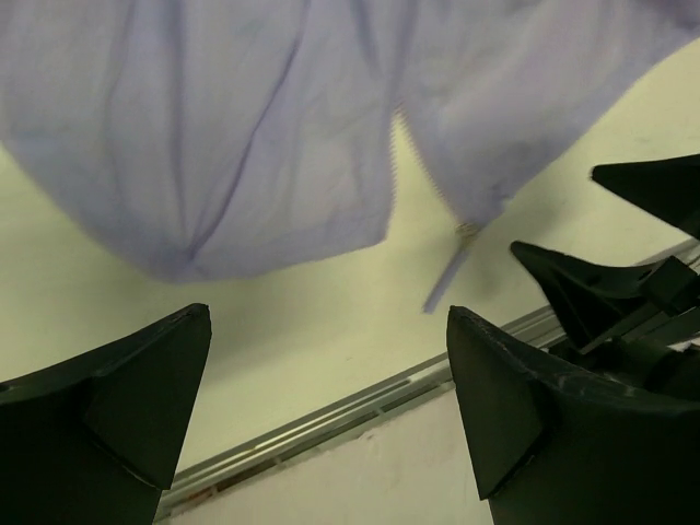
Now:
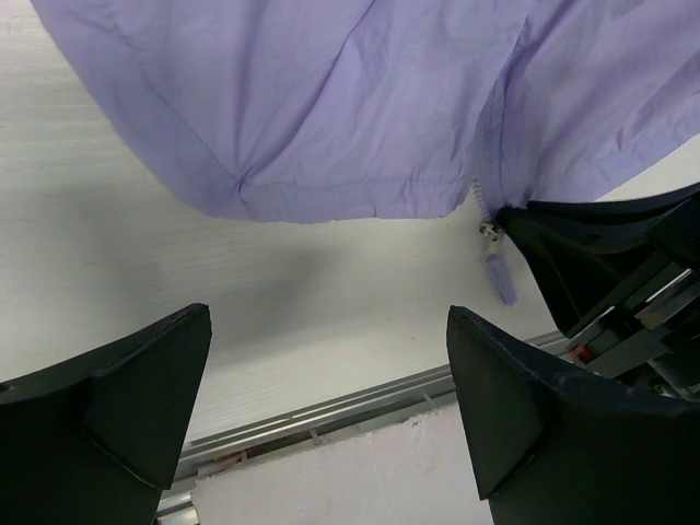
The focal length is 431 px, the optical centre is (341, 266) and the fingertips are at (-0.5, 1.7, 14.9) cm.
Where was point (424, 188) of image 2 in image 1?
[344, 228]
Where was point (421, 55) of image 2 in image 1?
[316, 131]
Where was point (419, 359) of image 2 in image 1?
[363, 376]
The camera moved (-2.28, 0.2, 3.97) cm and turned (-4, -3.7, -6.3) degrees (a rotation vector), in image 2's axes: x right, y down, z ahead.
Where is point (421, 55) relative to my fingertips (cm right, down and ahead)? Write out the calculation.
In image 1: (316, 131)
Lens distortion: small
With the camera's turn undone = (316, 131) rotated by (4, 3.7, 6.3) degrees = (361, 97)
Shift in x = 361 - 421 = -60 px
Pixels from centre = 361 - 341 = 20 px
Depth = (focal length * move right - pixels from centre * move ahead) / shift = (431 * (-2.28) - 20 * 3.97) / (-60) = (-982.68 - 79.4) / (-60) = -1062.08 / (-60) = 17.7 cm
Right of the camera = (x - centre x) * depth / focal length = (421 - 341) * 17.7 / 431 = 3.3 cm
Down from the camera = (y - centre y) * depth / focal length = (55 - 266) * 17.7 / 431 = -8.7 cm
From the fingertips = (right, down, depth) - fingertips = (3.3, -8.7, 17.7) - (-0.5, 1.7, 14.9) = (3.8, -10.4, 2.8) cm
Between the fingers? no
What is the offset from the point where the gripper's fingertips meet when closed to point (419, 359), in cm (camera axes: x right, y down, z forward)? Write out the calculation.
In image 1: (363, 376)
Lens distortion: small
With the camera's turn undone = (363, 376) rotated by (4, 3.7, 6.3) degrees = (380, 348)
Shift in x = 380 - 419 = -39 px
Pixels from centre = 380 - 341 = 39 px
Depth = (focal length * move right - pixels from centre * move ahead) / shift = (431 * (-2.28) - 39 * 3.97) / (-39) = (-982.68 - 154.83) / (-39) = -1137.51 / (-39) = 29.2 cm
Right of the camera = (x - centre x) * depth / focal length = (419 - 341) * 29.2 / 431 = 5.3 cm
Down from the camera = (y - centre y) * depth / focal length = (359 - 266) * 29.2 / 431 = 6.3 cm
From the fingertips = (right, down, depth) - fingertips = (5.3, 6.3, 29.2) - (-0.5, 1.7, 14.9) = (5.8, 4.6, 14.3) cm
Between the fingers? no
